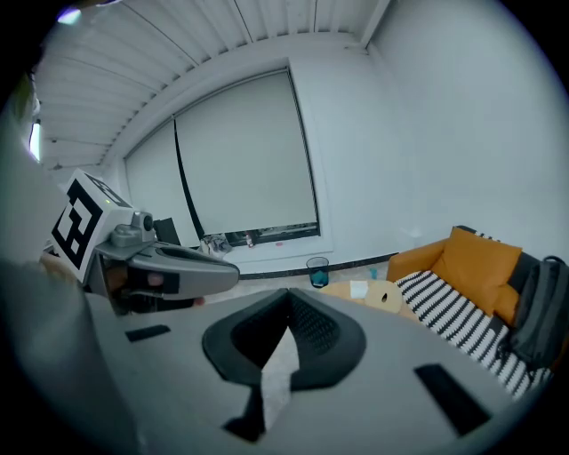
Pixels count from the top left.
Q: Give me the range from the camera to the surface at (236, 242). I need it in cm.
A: Maybe 185.6 centimetres.
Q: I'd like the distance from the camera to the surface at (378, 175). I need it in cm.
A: Close to 115.8 centimetres.
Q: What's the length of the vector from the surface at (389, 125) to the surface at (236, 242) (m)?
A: Close to 2.385 metres.
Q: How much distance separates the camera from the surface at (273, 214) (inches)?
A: 61.9 inches.
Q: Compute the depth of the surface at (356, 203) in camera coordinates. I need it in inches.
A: I'd say 50.0 inches.
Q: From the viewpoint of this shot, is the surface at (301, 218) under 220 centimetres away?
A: Yes
